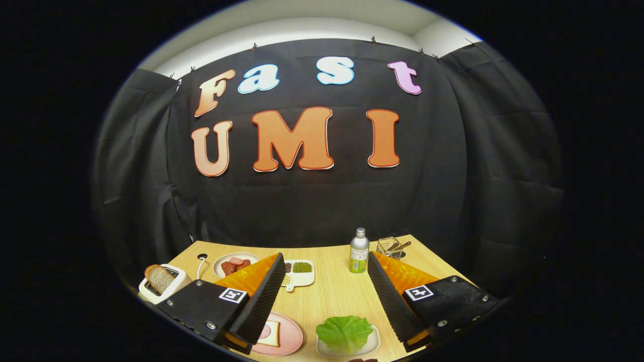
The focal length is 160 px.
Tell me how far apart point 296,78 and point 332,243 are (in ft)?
3.117

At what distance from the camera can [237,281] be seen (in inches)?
3.24

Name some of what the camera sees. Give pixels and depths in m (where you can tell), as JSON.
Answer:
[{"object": "bottle", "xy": [359, 251], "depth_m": 0.454}, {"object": "white toaster", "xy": [176, 282]}, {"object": "wire basket", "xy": [386, 244]}, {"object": "light wooden table", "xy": [332, 296], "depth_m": 0.378}]

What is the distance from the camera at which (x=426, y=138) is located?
2.232 feet

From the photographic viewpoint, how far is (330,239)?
77.5 cm

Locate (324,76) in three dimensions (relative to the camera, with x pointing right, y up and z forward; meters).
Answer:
(-0.008, 0.602, 0.608)

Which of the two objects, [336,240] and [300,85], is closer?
[300,85]

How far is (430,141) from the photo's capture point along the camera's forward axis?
0.683 m

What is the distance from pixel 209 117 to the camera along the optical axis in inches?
25.29

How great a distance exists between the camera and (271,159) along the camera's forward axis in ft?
2.275

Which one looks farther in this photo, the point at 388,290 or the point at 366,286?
the point at 366,286

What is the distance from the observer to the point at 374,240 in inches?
30.67

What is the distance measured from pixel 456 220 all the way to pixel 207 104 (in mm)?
1652

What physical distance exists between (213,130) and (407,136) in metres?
0.976

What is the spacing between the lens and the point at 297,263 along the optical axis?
0.539 meters

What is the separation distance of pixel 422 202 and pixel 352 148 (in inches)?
18.97

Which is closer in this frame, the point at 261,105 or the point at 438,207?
the point at 261,105

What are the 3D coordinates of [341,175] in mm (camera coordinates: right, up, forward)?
(67, 61, 715)
